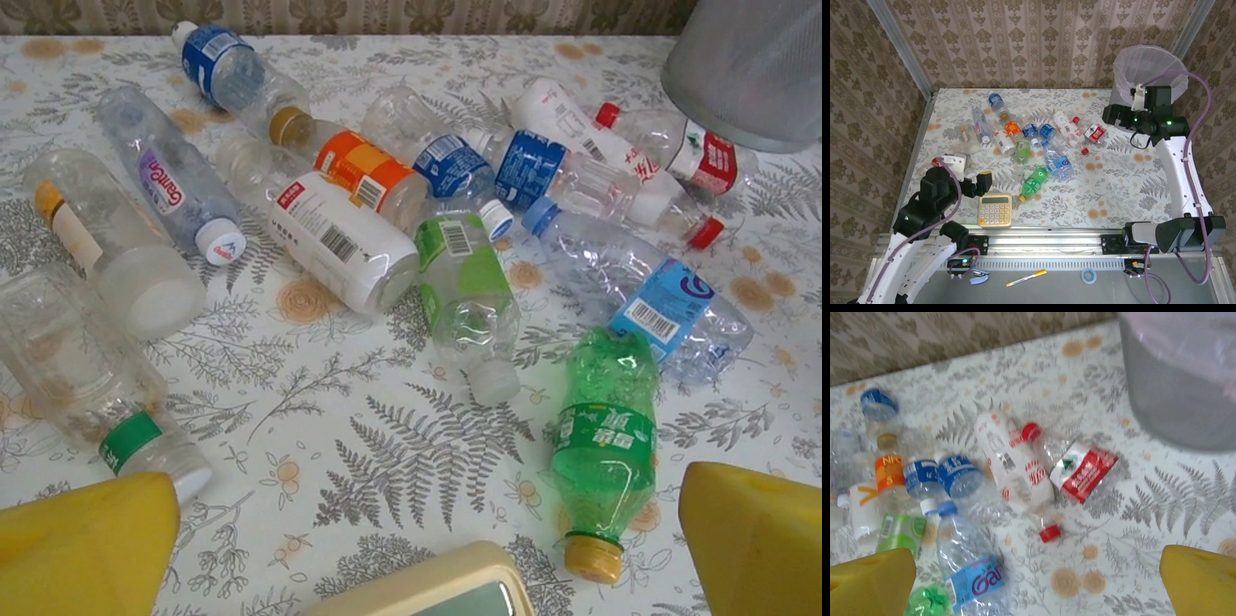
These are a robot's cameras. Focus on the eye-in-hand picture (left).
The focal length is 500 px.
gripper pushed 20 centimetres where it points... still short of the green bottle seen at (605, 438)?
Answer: No
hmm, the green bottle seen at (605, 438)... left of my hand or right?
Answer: right
